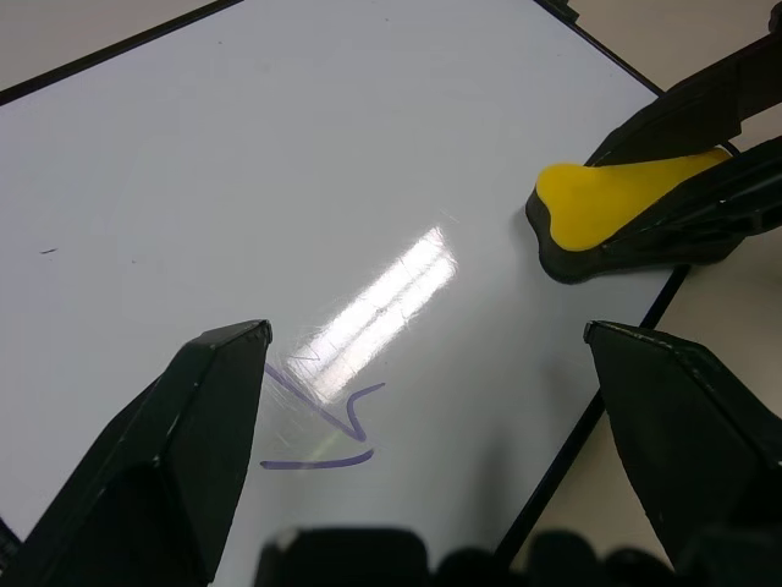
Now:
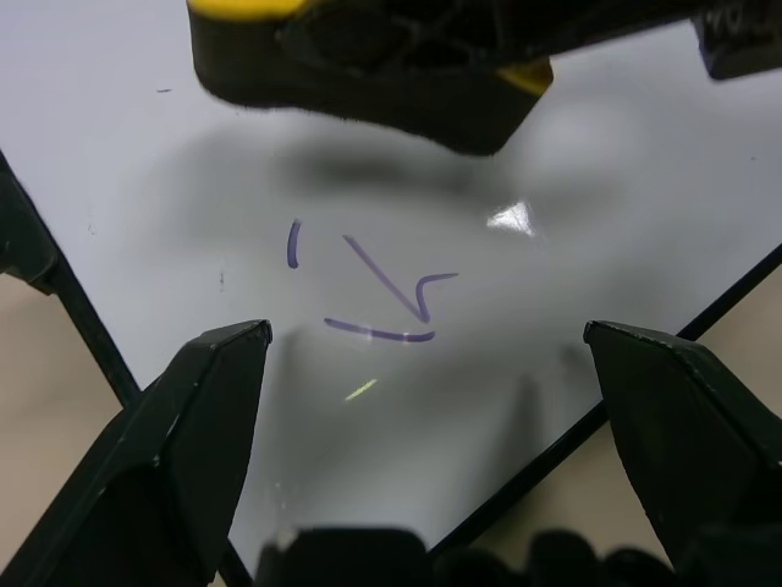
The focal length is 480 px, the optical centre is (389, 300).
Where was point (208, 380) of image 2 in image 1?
on the gripper
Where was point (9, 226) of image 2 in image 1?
out of view
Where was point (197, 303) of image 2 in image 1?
hidden
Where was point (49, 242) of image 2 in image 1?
out of view
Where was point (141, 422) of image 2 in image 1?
on the gripper
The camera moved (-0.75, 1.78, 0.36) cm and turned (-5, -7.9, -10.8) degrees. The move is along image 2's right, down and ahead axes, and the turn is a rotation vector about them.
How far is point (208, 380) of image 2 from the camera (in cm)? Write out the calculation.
Match in image 1: it moves with the camera, so can't triangulate
Depth by eye ≈ 7.0 cm
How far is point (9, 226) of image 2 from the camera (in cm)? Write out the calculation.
Match in image 1: out of view, so can't triangulate
Depth by eye ≈ 11.3 cm
